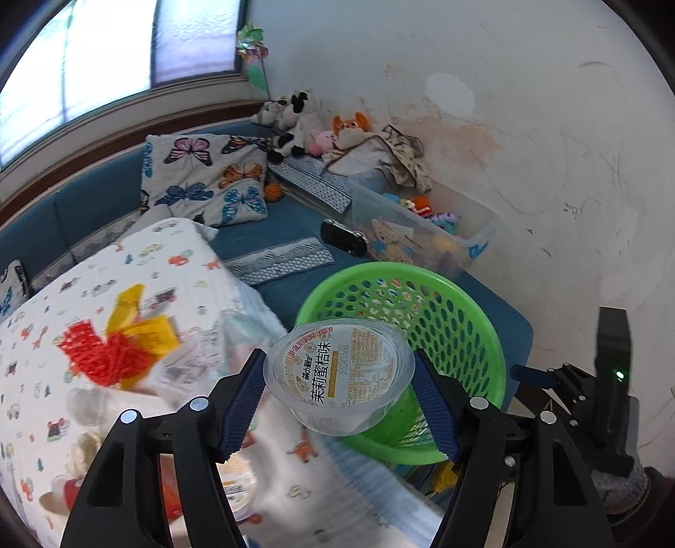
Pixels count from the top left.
Which is further off, point (274, 488) or point (238, 105)?
Answer:
point (238, 105)
How much distance separates the camera from point (296, 461)?
Answer:
188 mm
How far does the camera sit from point (460, 323)?
Answer:
356 mm
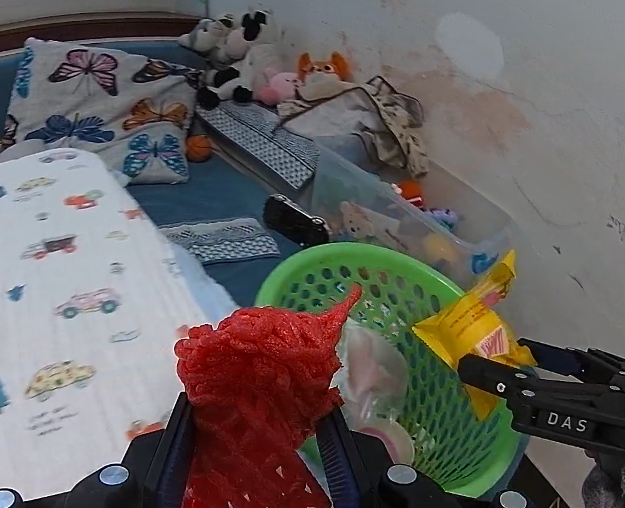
Which is further off, point (241, 99) or point (121, 63)?
Answer:
point (241, 99)
How much distance separates the camera from point (99, 30)?
Answer:
1130 mm
How far does the camera sit from point (373, 42)?
Answer:
987 mm
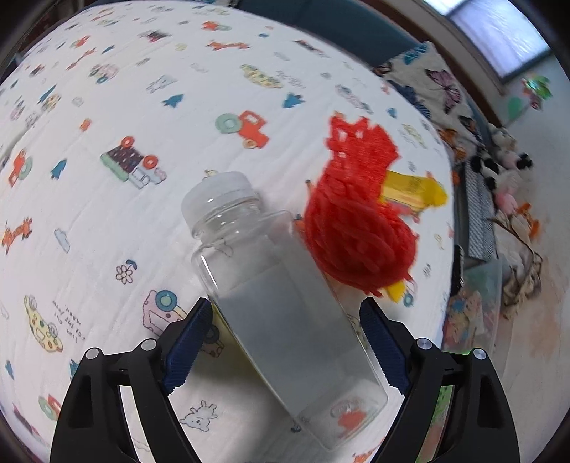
Which is further off, point (446, 314) or point (335, 399)?
Answer:
point (446, 314)
How much distance separates the camera from point (221, 66)?
Answer:
160 mm
How far does the camera sit from point (260, 110)?
Answer:
162 mm
